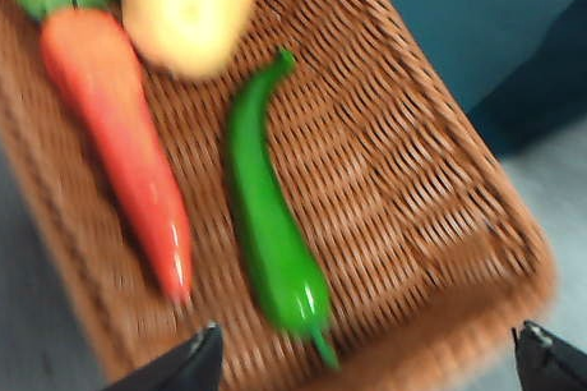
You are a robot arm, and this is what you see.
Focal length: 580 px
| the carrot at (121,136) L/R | left |
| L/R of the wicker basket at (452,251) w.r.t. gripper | right |
